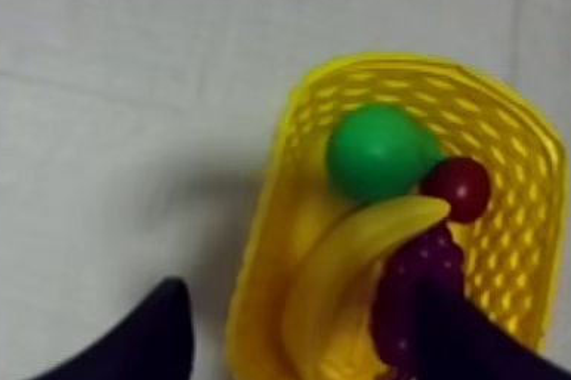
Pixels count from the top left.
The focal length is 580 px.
Input: Sweeping upward from the bottom border of the picture, would the small round red fruit at x=459, y=187 be reached before the long yellow toy banana?
a. yes b. no
Output: b.
Input: To retreat from the green toy pear, should a gripper at the image's centre head right or left in the picture?
a. right b. left
Output: b.
Input: If the small round red fruit at x=459, y=187 started tipping sideways toward the long yellow toy banana, which side of the small round red fruit at x=459, y=187, right or left as the camera sees it, would need a brace?
a. left b. right
Output: a.
Input: If this photo were turned upside down, would the long yellow toy banana show up to the right or left of the small round red fruit at x=459, y=187?
a. left b. right
Output: b.
